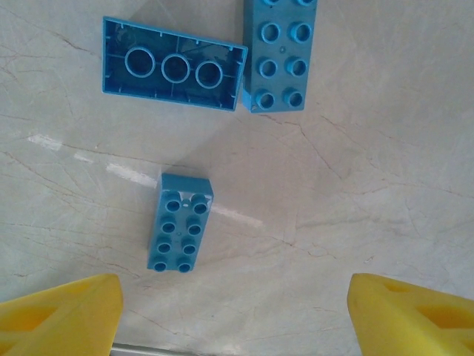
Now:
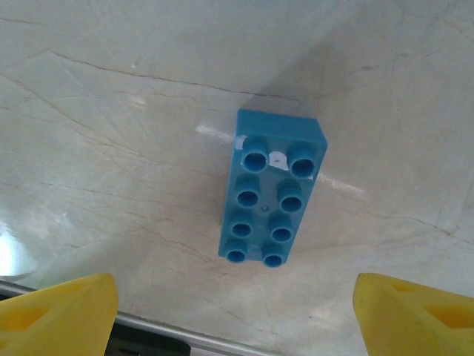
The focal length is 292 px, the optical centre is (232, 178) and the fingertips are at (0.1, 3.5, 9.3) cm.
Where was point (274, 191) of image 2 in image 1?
[184, 223]
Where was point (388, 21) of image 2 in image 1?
[242, 132]
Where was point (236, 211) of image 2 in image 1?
[161, 236]
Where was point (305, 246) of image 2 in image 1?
[206, 260]
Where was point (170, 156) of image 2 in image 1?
[114, 201]
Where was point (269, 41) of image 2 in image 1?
[181, 138]
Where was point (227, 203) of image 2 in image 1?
[154, 232]
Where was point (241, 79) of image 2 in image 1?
[164, 157]
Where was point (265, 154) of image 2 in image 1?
[179, 201]
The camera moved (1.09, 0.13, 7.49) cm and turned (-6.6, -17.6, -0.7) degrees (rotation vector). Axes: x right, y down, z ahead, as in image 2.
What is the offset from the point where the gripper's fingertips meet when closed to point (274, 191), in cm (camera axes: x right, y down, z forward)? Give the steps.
Same point in image 1: (184, 223)
Lens distortion: small
With the camera's turn undone = (184, 223) rotated by (6.6, 17.6, 0.7) degrees = (274, 189)
Disparity in y = 189 − 191 = -2 px, too small to triangulate
Depth by eye ≈ 10.7 cm
Right of the camera = (x − centre x) × depth / focal length = (274 − 232) × 10.7 / 292 = 1.5 cm
Down from the camera = (y − centre y) × depth / focal length = (191 − 178) × 10.7 / 292 = 0.5 cm
From the fingertips = (right, down, depth) − fingertips = (1.5, 0.5, 10.7) − (0.1, 3.5, 9.3) = (1.4, -3.0, 1.4) cm
If I closed now, would that point be between the fingertips? no
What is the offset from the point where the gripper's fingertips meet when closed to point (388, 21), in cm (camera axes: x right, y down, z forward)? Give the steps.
Same point in image 1: (242, 132)
Lens distortion: small
With the camera's turn undone = (242, 132) rotated by (6.6, 17.6, 0.7) degrees = (338, 93)
Disparity in y = 93 − 21 = 72 px
Pixels from centre = 93 − 178 = -85 px
Depth = (focal length × move down − pixels from centre × move ahead) / disparity = (292 × 0.13 − (-85) × 7.49) / 72 = (37.96 − (-636.65)) / 72 = 674.61 / 72 = 9.4 cm
Right of the camera = (x − centre x) × depth / focal length = (388 − 232) × 9.4 / 292 = 5.0 cm
Down from the camera = (y − centre y) × depth / focal length = (21 − 178) × 9.4 / 292 = -5.1 cm
From the fingertips = (right, down, depth) − fingertips = (5.0, -5.1, 9.4) − (0.1, 3.5, 9.3) = (4.9, -8.6, 0.1) cm
If I closed now, would that point be between the fingertips? no
